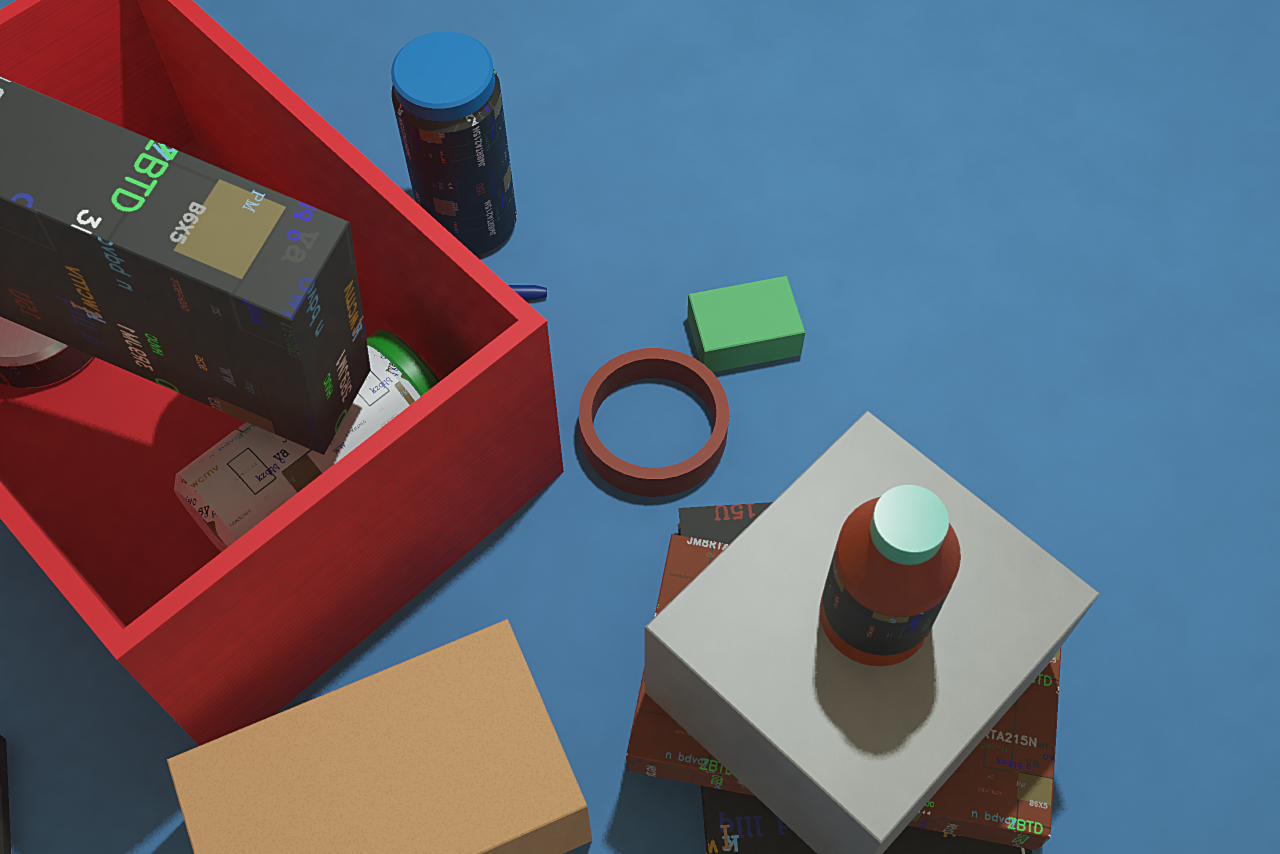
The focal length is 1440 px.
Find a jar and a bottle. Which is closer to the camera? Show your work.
Jar: at (455, 137), depth ≈ 84.6 cm
Bottle: at (889, 576), depth ≈ 59.2 cm
Depths: 59.2 < 84.6
Closer to the camera: bottle
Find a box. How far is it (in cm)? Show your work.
Position in the image: (745, 324)
Opposite edges: (692, 334), (799, 314)
Size in pixels = √((799 - 692)² + (334 - 314)²) = 109 px
Real size ≈ 6.9 cm
Depth = focal length × real size / size in pixels = 1440 × 6.9 / 109 = 91.2 cm
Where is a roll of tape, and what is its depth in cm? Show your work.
Position in the image: (661, 369)
Opposite edges: (579, 422), (728, 422)
Size in pixels = 728 - 579 = 149 px
Real size ≈ 9.0 cm
Depth = focal length × real size / size in pixels = 1440 × 9.0 / 149 = 87.0 cm
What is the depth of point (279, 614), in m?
0.730
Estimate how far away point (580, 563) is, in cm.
85.0
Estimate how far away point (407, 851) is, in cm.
69.6
